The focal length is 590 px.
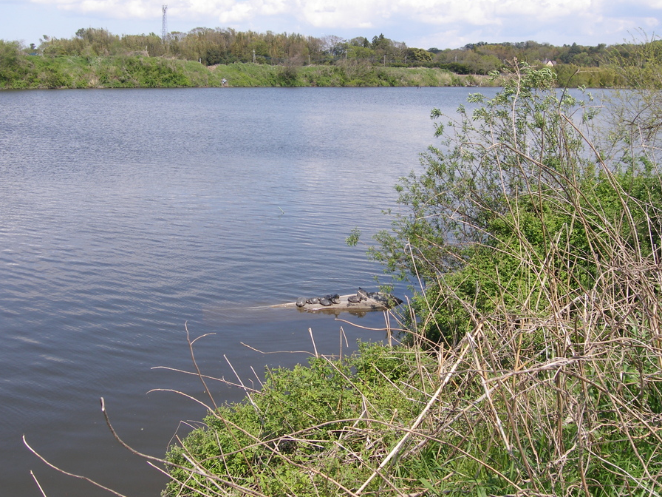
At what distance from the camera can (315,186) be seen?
24533 millimetres

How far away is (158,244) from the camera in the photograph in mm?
16599

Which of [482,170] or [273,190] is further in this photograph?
[273,190]

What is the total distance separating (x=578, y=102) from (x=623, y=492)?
31.8 ft

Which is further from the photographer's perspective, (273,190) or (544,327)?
(273,190)

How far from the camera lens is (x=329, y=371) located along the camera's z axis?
6.93m

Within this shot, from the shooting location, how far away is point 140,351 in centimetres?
1084

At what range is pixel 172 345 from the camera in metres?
11.2

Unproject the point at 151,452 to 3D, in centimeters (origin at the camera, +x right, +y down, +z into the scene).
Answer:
(-251, 284, 813)

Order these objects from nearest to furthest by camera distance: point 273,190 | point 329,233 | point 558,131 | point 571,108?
point 558,131, point 571,108, point 329,233, point 273,190

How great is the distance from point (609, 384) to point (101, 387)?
8.14 meters

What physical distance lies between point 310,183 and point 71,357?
620 inches

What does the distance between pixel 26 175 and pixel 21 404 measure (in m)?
17.7

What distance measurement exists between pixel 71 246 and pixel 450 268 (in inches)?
423

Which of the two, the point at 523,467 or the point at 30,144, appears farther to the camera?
the point at 30,144

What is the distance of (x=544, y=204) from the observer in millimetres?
8841

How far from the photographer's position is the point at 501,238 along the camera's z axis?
9.40 m

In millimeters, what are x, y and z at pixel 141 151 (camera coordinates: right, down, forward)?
(-9983, -5078, 30695)

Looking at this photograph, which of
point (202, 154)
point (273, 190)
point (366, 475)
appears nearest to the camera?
point (366, 475)

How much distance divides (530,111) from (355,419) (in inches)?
374

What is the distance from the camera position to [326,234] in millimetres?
18365

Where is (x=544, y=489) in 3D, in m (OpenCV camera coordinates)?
(1.06, 1.20, 2.96)

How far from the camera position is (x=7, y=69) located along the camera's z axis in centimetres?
7004
